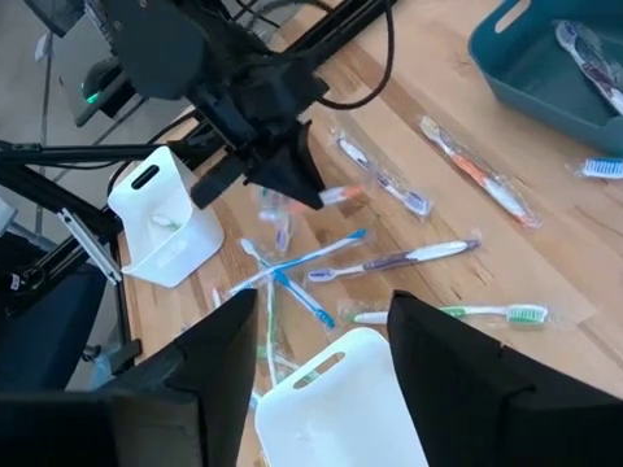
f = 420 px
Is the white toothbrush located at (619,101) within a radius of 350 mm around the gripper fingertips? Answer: Nope.
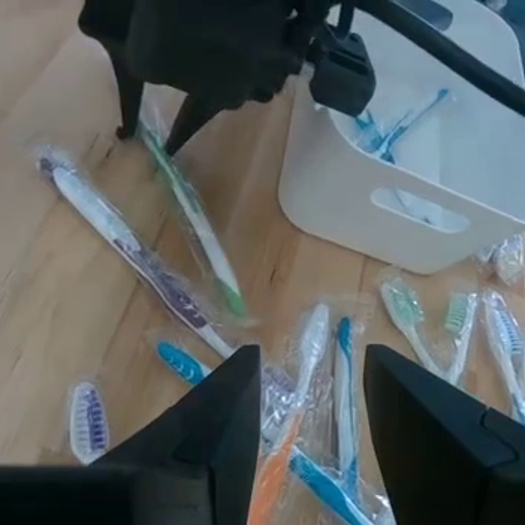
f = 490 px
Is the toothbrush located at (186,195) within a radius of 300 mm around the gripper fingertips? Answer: Yep.
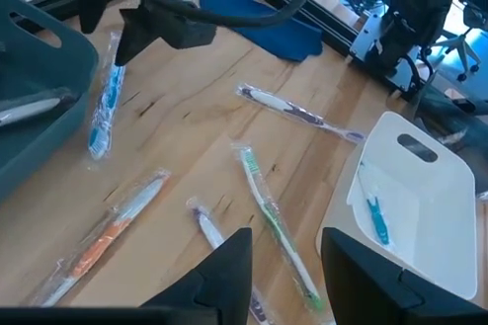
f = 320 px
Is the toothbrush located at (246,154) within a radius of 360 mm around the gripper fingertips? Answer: Yep.
